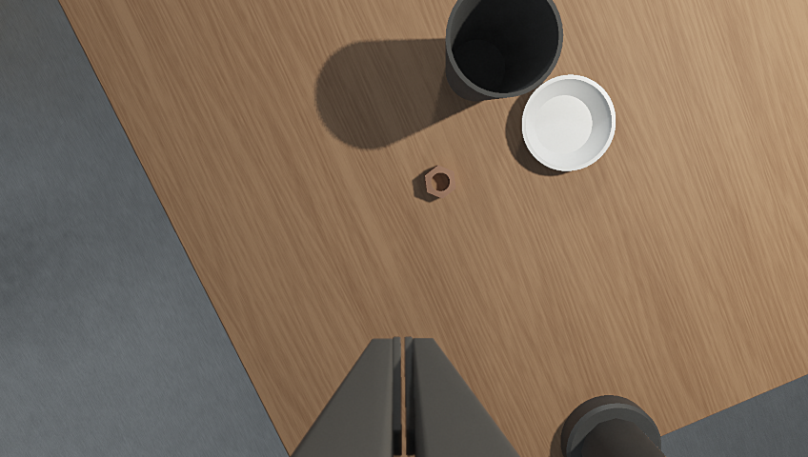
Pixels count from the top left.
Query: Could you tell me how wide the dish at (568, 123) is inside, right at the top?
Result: 3.0in.
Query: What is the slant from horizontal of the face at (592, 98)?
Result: 47°.
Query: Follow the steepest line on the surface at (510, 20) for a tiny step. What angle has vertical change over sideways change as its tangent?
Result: 84°.
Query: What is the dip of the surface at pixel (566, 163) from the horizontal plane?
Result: 49°.
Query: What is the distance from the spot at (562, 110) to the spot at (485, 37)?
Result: 3.7in.
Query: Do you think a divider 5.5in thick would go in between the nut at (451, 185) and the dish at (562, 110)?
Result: No.
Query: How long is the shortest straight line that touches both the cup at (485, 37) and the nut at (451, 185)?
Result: 2.4in.
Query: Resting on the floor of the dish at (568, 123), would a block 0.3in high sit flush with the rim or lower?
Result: Yes.
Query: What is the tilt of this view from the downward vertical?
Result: 7°.
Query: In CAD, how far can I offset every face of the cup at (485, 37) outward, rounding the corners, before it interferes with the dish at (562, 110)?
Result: 0.9in.
